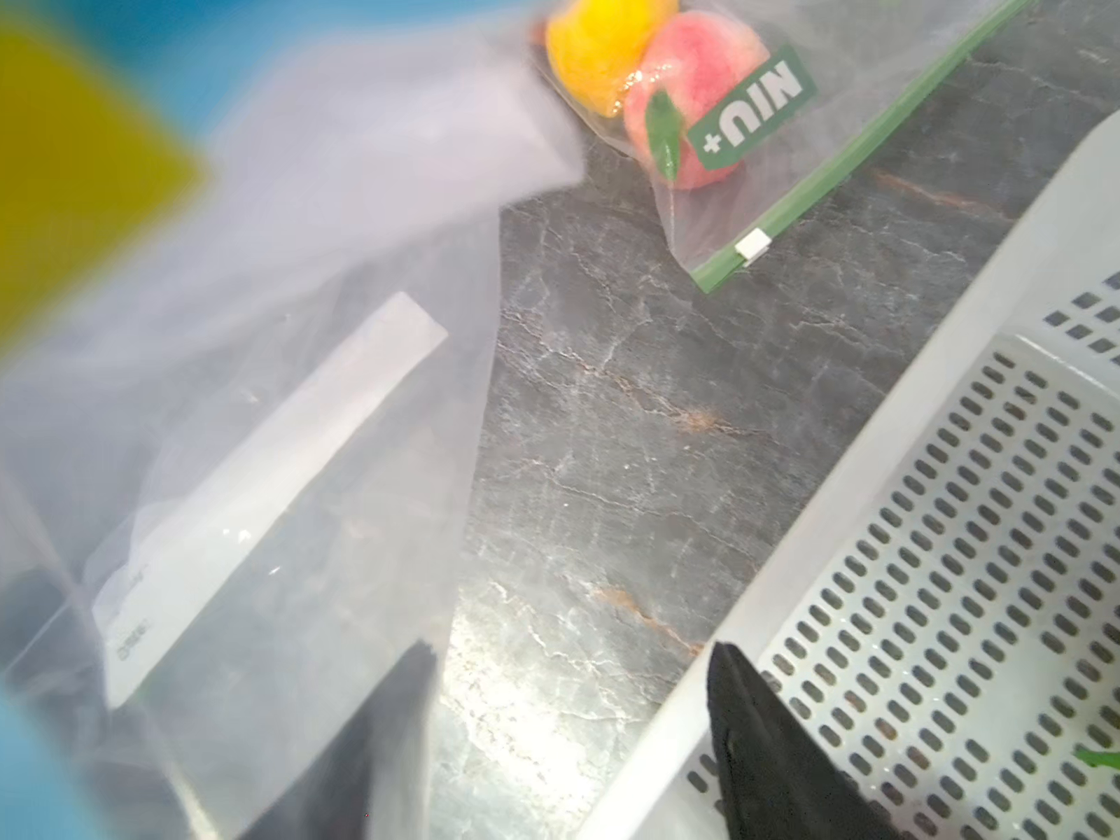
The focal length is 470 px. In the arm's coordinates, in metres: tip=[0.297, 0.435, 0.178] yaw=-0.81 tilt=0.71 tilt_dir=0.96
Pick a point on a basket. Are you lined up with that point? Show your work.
Basket: pixel (890, 451)
Spot straight below the gripper: (619, 582)
Offset right in the picture ≈ 0.092 m
Offset up in the picture ≈ 0.050 m
Picture right, in the arm's axes = (cos(yaw), sin(yaw)) = (cos(-0.81), sin(-0.81)) = (0.689, -0.724)
Picture up, in the arm's axes = (-sin(yaw), cos(yaw)) = (0.724, 0.689)
Move = offset right × picture right + offset up × picture up = 0.092 × (0.689, -0.724) + 0.050 × (0.724, 0.689) = (0.100, -0.032) m
Goal = tip + move = (0.297, 0.435) + (0.100, -0.032) = (0.397, 0.403) m
Distance to move = √(0.100² + (-0.032)²) = 0.105 m
Lined up (within 0.02 m)? 0.105 ≥ 0.02, so no
